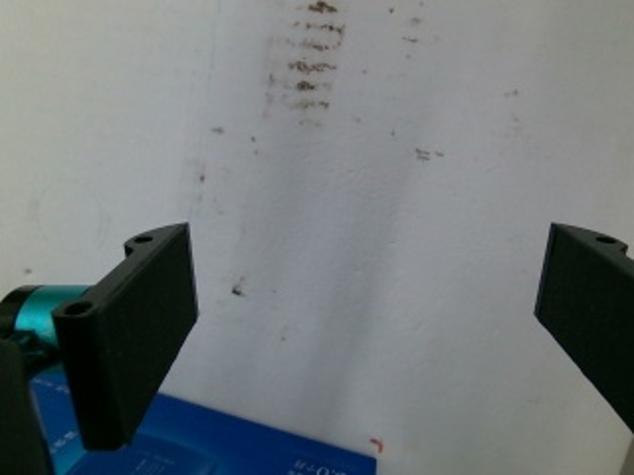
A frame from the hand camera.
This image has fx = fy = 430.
**Question:** Report the depth value at the spot at pixel <541, 456>. Use cm. Answer in a sentence.
**Answer:** It's 26.2 cm away.

**Question:** Distance of the spot at pixel <137, 157> from the lens, in cm? Tell me briefly.
**Answer:** Looks like 28.0 cm.

**Question:** What's the distance to the spot at pixel <629, 36> from the camera position, in cm? Tell me briefly.
**Answer:** Somewhere near 22.4 cm.

